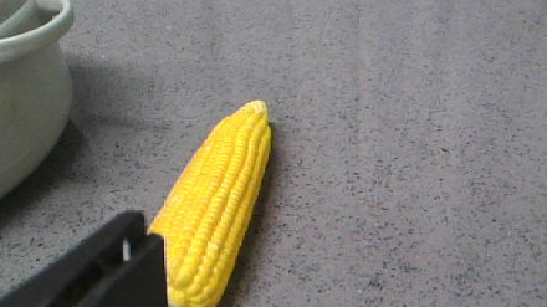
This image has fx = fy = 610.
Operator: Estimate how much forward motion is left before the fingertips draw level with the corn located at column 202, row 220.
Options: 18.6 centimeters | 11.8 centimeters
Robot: 18.6 centimeters
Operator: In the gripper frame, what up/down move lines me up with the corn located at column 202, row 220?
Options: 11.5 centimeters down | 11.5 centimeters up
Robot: 11.5 centimeters down
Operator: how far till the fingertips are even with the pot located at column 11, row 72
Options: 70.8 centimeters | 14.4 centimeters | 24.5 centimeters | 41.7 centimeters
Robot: 24.5 centimeters
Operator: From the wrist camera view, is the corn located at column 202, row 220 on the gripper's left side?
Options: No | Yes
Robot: Yes
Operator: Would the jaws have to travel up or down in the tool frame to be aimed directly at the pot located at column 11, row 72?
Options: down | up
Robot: down
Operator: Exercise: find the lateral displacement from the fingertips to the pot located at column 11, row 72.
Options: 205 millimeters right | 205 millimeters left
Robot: 205 millimeters left
